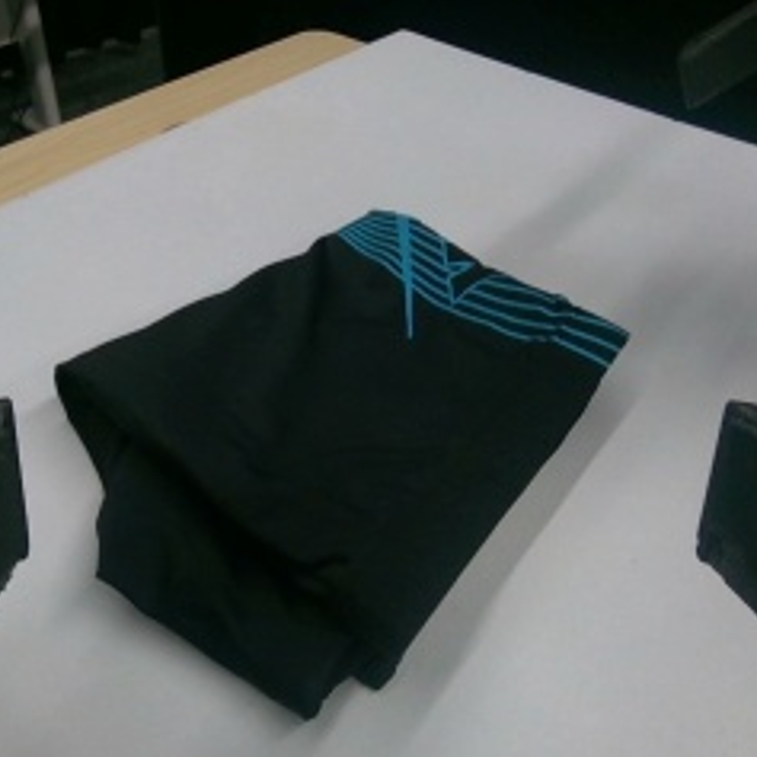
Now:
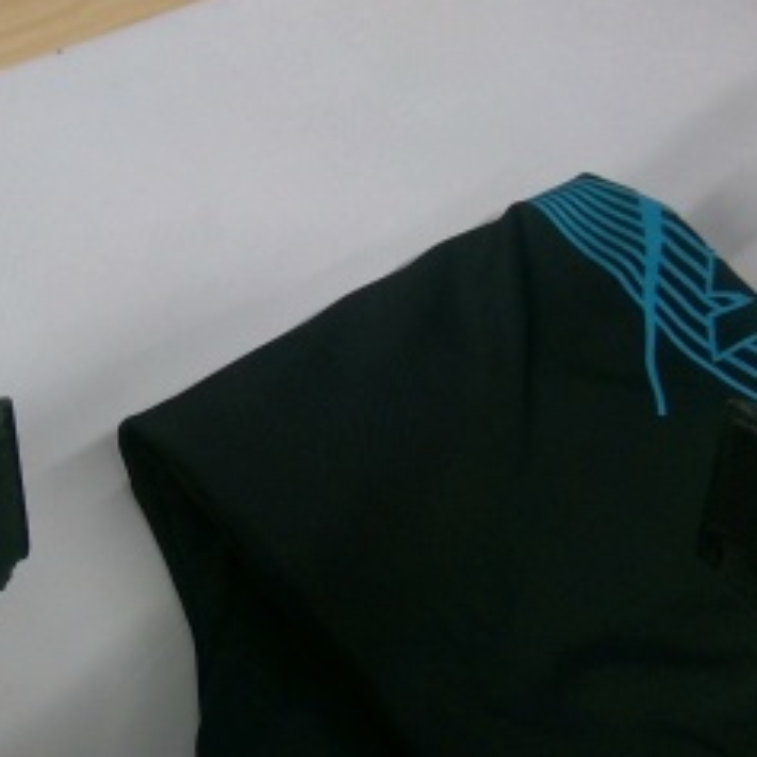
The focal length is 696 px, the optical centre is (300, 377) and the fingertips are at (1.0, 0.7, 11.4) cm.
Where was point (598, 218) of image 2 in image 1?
[373, 233]
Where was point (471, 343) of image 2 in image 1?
[276, 311]
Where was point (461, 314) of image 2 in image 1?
[272, 297]
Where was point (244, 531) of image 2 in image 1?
[121, 405]
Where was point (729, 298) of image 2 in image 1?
[460, 265]
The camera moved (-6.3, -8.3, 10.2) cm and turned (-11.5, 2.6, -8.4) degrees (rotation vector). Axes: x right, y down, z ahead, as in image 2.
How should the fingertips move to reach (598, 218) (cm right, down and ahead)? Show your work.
In image 1: (373, 233)
Lens distortion: small
With the camera's turn undone = (373, 233) rotated by (11.5, -2.6, 8.4) degrees = (377, 91)
Parallax in x = 377 - 598 = -221 px
Pixels from centre = 377 - 300 = 77 px
Depth = (focal length · move right - pixels from centre · move ahead) / parallax = (696 · (-6.3) - 77 · 10.2) / (-221) = (-4384.8 - 785.4) / (-221) = -5170.2 / (-221) = 23.4 cm
Right of the camera = (x - centre x) · depth / focal length = (598 - 300) · 23.4 / 696 = 10.0 cm
Down from the camera = (y - centre y) · depth / focal length = (218 - 377) · 23.4 / 696 = -5.3 cm
Offset = (right, down, depth) - fingertips = (10.0, -5.3, 23.4) - (1.0, 0.7, 11.4) = (9.0, -6.0, 12.0) cm
If I closed now, would that point be between the fingertips? no
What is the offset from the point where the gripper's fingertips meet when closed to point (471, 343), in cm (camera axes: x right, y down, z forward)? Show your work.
In image 1: (276, 311)
Lens distortion: small
With the camera's turn undone = (276, 311) rotated by (11.5, -2.6, 8.4) degrees = (264, 160)
Parallax in x = 264 - 471 = -207 px
Pixels from centre = 264 - 300 = -36 px
Depth = (focal length · move right - pixels from centre · move ahead) / parallax = (696 · (-6.3) - (-36) · 10.2) / (-207) = (-4384.8 - (-367.2)) / (-207) = -4017.6 / (-207) = 19.4 cm
Right of the camera = (x - centre x) · depth / focal length = (471 - 300) · 19.4 / 696 = 4.8 cm
Down from the camera = (y - centre y) · depth / focal length = (343 - 377) · 19.4 / 696 = -0.9 cm
Offset = (right, down, depth) - fingertips = (4.8, -0.9, 19.4) - (1.0, 0.7, 11.4) = (3.8, -1.6, 8.0) cm
If I closed now, would that point be between the fingertips? no
